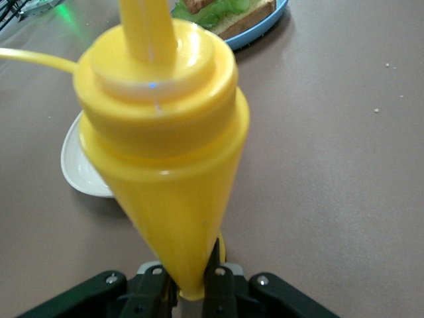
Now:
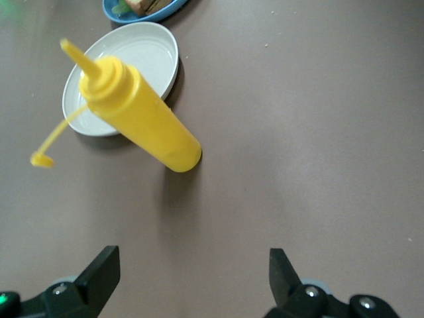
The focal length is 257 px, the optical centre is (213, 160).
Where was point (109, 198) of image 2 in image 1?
hidden
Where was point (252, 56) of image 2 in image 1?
[349, 125]
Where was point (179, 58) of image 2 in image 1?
hidden
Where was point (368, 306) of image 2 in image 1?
on the gripper
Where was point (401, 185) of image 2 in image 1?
out of view
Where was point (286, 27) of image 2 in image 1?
[411, 90]
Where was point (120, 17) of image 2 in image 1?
hidden
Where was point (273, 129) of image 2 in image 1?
[391, 272]
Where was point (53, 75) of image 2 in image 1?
[77, 102]
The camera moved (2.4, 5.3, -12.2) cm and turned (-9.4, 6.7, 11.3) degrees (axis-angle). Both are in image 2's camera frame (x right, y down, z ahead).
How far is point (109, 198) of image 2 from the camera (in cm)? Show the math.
In image 1: hidden, so can't triangulate
Estimated depth ≈ 31.9 cm
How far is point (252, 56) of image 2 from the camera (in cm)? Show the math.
In image 1: (349, 125)
Lens distortion: small
Without the rotation = (349, 125) rotated by (9.4, -6.7, -11.3) degrees = (304, 61)
Parallax in x = 304 − 252 = 52 px
Pixels from centre = 304 − 213 = 91 px
Depth = (focal length × move right − pixels from centre × move ahead) / parallax = (257 × 2.4 − 91 × (-12.2)) / 52 = (616.8 − (-1110.2)) / 52 = 1727 / 52 = 33.2 cm
